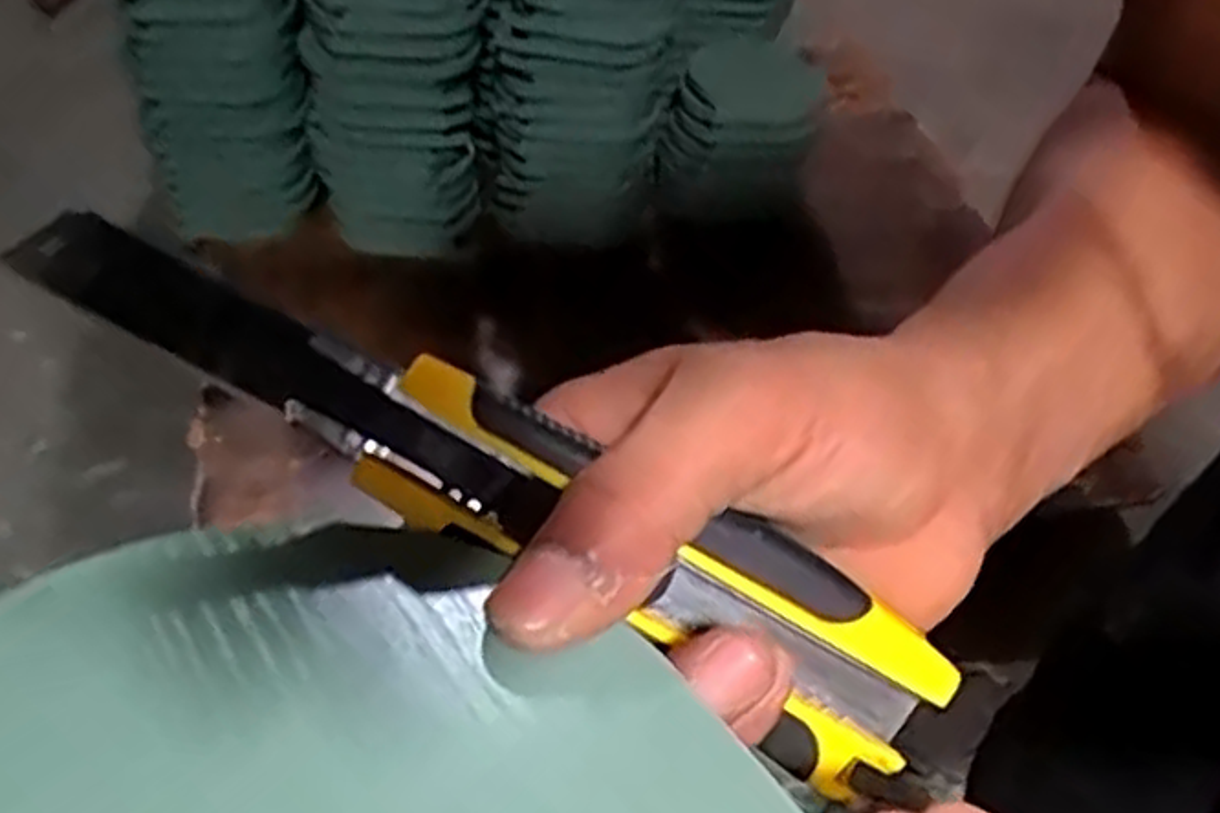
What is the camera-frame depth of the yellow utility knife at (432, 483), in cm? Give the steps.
Edges: (46, 222), (919, 791)
Actual span across the view ≈ 19.6 cm
Apparent span = √((919 − 46)² + (791 − 222)²) = 1042 px
Focal length ≈ 1150 px
Distance = focal length × actual span / apparent span = 1150 × 19.6 / 1042 = 21.6 cm
